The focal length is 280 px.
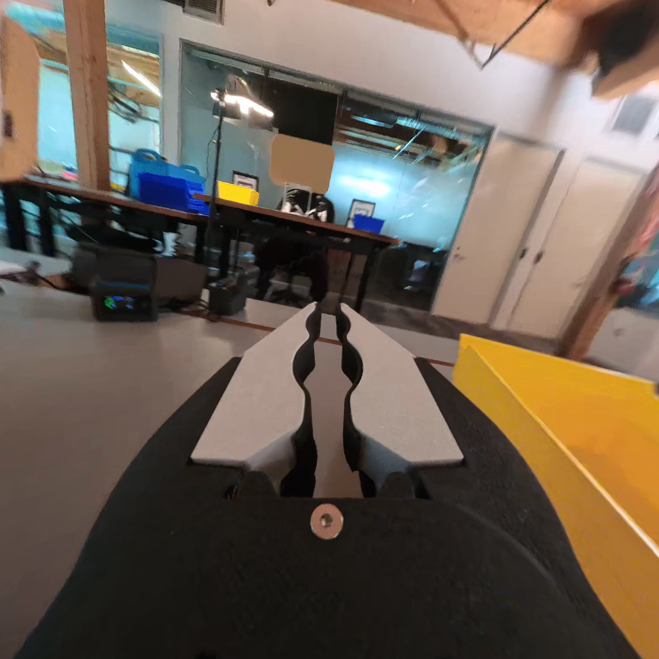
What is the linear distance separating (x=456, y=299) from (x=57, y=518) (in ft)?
14.757

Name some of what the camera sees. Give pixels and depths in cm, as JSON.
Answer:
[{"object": "yellow bin", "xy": [570, 410], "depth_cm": 32.5}, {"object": "small screen", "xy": [123, 303], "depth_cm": 38.4}]

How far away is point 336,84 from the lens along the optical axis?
10.469 feet

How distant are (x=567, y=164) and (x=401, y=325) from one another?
297.9cm

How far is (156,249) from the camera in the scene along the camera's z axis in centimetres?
228.6

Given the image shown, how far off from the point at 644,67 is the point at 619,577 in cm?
478.7

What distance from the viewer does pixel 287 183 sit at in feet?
5.087

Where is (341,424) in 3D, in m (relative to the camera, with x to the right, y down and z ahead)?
(0.012, 0.099, 0.288)

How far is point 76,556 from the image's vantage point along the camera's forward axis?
0.142m

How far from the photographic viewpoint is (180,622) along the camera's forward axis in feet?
0.130

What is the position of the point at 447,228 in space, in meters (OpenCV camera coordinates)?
(1.633, -1.392, 3.819)

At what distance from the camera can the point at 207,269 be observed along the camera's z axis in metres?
0.570

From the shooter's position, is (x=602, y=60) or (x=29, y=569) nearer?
(x=29, y=569)

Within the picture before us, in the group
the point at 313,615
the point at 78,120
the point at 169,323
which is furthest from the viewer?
the point at 78,120

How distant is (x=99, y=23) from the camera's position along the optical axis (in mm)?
2028

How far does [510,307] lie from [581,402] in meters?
4.508

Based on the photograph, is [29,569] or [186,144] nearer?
[29,569]

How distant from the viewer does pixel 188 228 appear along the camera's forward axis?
324.4 cm
